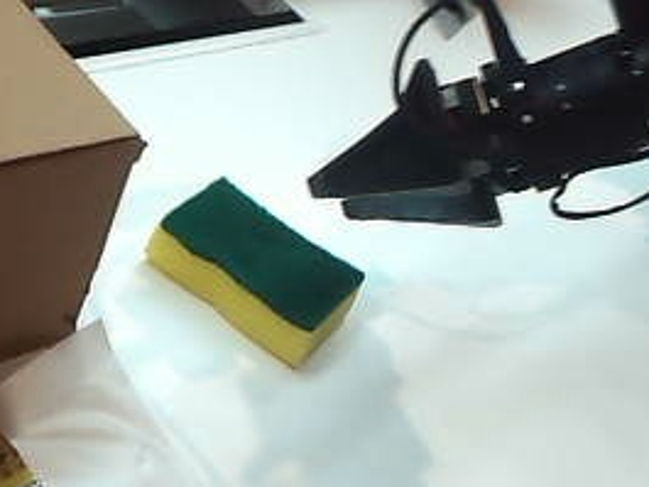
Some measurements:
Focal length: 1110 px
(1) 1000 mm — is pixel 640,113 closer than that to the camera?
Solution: Yes.
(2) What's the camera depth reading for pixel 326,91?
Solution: Somewhere near 822 mm.
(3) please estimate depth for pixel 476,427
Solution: Approximately 612 mm.
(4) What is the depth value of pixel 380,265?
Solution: About 687 mm from the camera.
